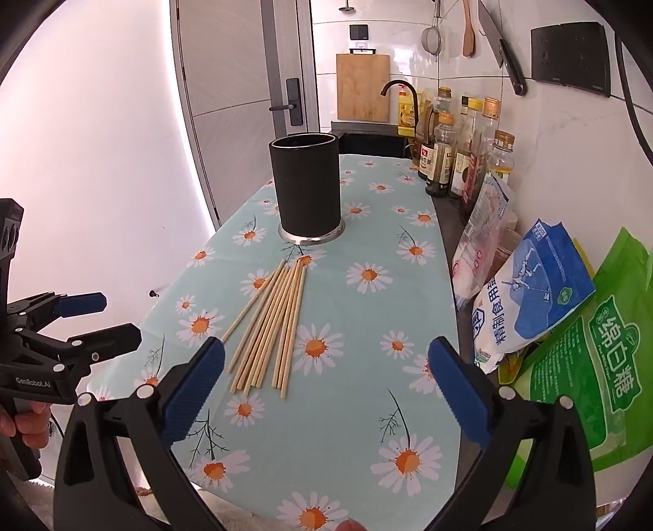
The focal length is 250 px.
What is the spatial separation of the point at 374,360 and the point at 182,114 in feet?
5.913

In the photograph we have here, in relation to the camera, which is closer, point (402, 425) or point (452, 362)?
point (452, 362)

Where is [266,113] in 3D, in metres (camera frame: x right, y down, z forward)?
(-0.326, -0.881, 1.182)

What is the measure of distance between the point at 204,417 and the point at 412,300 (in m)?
0.283

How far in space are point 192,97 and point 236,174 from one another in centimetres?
64.1

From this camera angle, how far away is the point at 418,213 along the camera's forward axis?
46.6cm

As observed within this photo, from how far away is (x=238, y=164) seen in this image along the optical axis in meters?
1.442

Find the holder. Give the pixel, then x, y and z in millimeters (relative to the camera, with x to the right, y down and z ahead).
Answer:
(307, 188), at (-25, -120, 353)

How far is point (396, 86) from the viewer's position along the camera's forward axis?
90.9 centimetres

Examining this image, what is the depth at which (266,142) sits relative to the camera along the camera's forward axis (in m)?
1.307

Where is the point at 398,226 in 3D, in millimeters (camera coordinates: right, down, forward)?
(134, -79, 435)

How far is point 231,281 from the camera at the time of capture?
0.356 m

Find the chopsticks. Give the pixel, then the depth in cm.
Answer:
(272, 323), 29.3 cm

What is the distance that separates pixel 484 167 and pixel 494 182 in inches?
5.70

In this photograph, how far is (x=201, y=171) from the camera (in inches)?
59.94

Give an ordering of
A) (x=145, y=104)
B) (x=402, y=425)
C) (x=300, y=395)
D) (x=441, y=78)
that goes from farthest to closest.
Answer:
(x=145, y=104), (x=441, y=78), (x=300, y=395), (x=402, y=425)

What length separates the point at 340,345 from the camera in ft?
0.883

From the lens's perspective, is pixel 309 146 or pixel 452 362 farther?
pixel 309 146

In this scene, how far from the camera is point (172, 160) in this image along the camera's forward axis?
52.33 inches
